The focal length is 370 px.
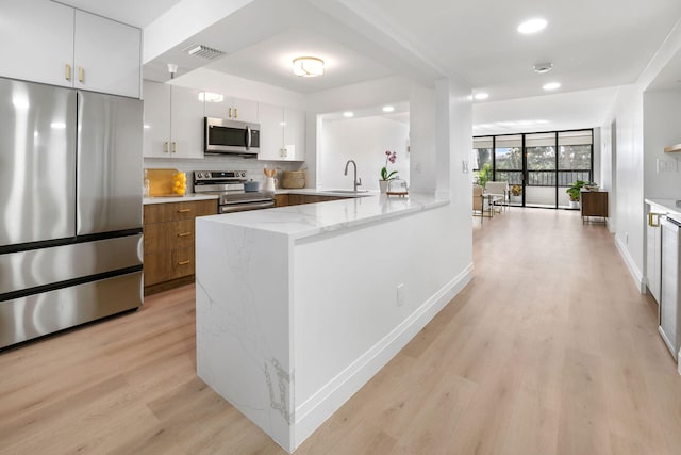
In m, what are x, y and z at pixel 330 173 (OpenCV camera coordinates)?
(-0.20, -1.05, 7.11)

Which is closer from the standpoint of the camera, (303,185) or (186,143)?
(186,143)

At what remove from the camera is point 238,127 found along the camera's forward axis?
4.43m

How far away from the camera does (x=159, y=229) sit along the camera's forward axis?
3402 millimetres

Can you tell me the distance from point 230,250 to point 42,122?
1755 millimetres

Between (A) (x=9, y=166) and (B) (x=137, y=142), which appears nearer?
(A) (x=9, y=166)

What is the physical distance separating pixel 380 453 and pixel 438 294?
172 cm

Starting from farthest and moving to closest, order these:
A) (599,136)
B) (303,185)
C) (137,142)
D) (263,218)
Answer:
(599,136)
(303,185)
(137,142)
(263,218)

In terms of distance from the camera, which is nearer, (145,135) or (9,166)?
(9,166)

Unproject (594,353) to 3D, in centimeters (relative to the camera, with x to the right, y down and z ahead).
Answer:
(158, 78, 229)

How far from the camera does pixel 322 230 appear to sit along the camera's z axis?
1.59 m

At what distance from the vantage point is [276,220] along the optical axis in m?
1.80

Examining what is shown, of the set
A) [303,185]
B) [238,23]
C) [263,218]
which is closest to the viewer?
[263,218]

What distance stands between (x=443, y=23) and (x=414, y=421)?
2.31 m

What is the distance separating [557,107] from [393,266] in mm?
6533

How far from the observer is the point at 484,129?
1045 cm

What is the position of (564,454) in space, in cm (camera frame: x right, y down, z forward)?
(88, 89, 145)

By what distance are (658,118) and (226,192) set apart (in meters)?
4.59

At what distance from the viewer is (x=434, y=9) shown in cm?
215

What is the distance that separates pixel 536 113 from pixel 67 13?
8.01 metres

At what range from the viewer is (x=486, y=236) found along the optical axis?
21.3 ft

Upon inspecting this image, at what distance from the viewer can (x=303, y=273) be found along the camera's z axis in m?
1.55

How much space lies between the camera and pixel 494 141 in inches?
461
